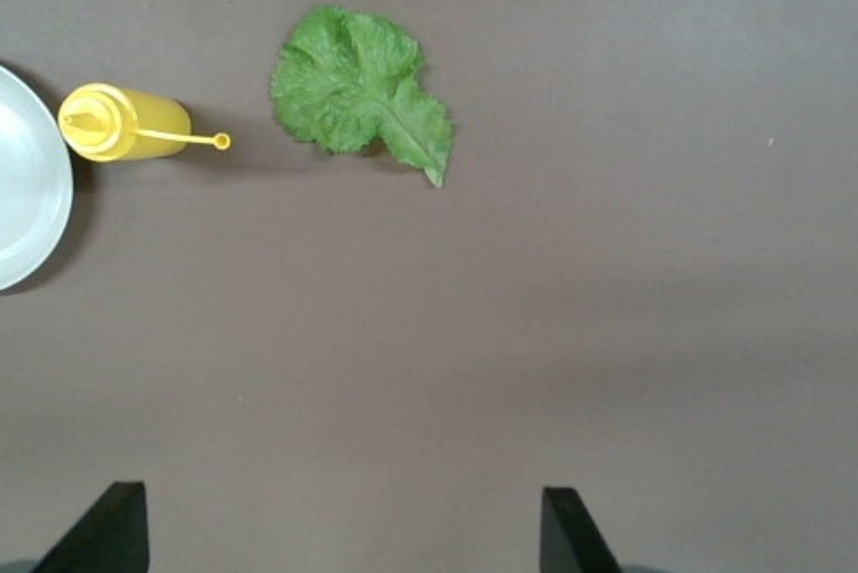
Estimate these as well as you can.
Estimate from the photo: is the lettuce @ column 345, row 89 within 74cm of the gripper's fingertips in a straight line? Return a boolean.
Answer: True
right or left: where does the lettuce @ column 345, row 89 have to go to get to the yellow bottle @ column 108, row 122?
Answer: left
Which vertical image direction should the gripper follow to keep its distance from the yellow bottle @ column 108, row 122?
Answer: down
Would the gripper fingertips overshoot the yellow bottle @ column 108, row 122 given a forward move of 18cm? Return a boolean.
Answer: False
